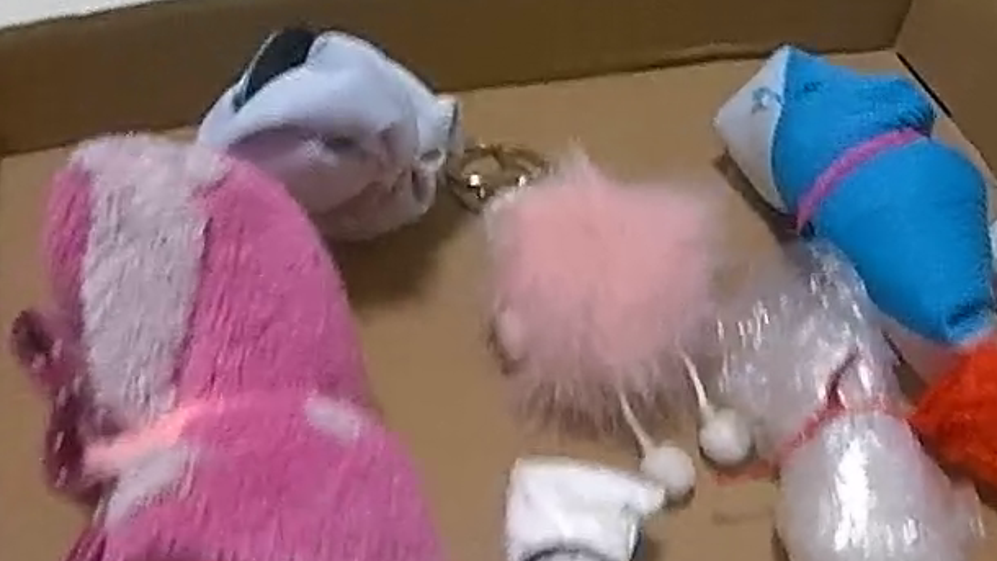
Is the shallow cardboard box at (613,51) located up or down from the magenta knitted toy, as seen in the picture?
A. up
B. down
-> A.
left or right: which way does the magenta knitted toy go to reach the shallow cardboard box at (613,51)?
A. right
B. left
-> A.
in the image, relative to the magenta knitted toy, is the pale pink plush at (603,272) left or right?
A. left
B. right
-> B.
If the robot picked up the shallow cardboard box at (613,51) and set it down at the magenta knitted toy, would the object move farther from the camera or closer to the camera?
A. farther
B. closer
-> B.
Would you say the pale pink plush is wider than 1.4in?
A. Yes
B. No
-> A.
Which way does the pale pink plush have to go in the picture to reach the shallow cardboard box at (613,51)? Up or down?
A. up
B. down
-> A.
